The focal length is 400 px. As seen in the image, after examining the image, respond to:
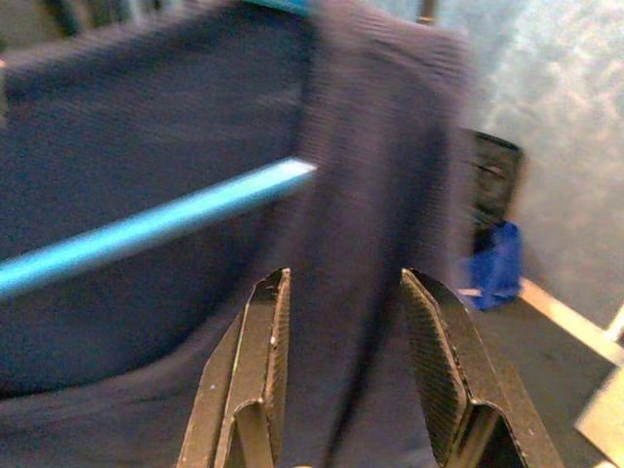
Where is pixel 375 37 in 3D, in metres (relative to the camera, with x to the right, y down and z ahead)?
(0.016, -0.046, 0.095)

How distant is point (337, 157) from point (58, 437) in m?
0.117

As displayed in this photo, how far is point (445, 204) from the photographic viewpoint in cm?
10.6

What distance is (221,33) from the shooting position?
9.4cm

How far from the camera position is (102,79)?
9.2 cm

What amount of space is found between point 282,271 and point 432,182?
0.057 metres

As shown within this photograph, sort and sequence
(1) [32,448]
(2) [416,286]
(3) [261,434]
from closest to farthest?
(3) [261,434]
(2) [416,286]
(1) [32,448]

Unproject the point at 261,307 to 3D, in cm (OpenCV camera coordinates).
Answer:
(-1.0, 1.6, 7.7)

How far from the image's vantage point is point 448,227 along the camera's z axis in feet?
0.349

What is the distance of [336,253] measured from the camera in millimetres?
110

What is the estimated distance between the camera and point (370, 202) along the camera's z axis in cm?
11.4

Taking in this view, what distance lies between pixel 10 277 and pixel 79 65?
2.23 inches

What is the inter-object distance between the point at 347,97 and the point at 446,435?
7.8cm

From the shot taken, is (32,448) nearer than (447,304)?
No

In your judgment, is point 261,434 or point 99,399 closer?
point 261,434

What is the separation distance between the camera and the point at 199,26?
0.302 ft

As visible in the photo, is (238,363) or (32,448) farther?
(32,448)

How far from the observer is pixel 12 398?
124 millimetres

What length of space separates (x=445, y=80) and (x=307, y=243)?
0.055 metres

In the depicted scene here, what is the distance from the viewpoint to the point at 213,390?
62 millimetres

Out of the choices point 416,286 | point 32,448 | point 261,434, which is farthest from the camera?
point 32,448

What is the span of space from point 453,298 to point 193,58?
0.082 metres

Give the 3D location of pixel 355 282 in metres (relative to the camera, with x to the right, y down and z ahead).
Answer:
(0.013, 0.017, 0.114)
